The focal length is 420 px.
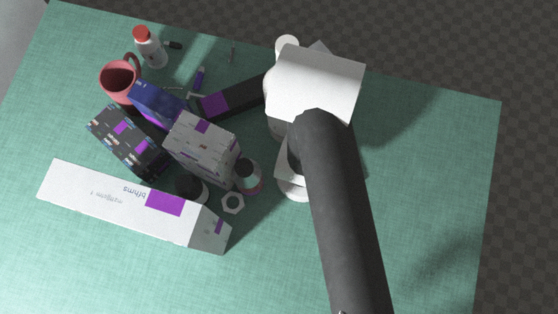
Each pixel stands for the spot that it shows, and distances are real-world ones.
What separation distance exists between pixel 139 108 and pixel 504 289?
4.180ft

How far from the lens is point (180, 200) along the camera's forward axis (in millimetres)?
516

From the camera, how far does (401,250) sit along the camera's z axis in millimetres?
755

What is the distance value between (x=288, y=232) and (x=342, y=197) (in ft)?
1.27

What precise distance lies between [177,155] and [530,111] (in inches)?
54.49

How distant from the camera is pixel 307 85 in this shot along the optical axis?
40.5 centimetres

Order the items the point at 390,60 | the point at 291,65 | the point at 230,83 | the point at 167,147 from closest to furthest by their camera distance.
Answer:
the point at 291,65 → the point at 167,147 → the point at 230,83 → the point at 390,60

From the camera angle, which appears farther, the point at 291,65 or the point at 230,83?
the point at 230,83

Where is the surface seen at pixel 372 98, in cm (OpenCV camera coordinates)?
(18.3, -11.5, 83.3)

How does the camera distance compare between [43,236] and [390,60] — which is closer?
[43,236]

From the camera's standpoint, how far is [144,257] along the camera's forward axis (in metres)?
0.76

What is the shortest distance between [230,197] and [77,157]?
1.021 feet

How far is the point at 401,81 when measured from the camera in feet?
2.76

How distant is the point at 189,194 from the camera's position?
2.282ft

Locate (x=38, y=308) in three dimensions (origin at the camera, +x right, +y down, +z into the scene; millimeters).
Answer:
(-424, 266, 745)

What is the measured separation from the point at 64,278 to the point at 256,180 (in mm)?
395

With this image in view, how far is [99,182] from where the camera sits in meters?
0.52

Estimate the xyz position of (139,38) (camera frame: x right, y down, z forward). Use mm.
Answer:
(-251, -213, 764)

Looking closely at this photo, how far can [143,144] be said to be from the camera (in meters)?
0.74

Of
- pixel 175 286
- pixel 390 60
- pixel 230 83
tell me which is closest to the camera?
pixel 175 286

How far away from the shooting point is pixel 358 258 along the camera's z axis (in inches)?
15.33

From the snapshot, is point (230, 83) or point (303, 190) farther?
point (230, 83)

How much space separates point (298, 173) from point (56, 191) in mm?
337
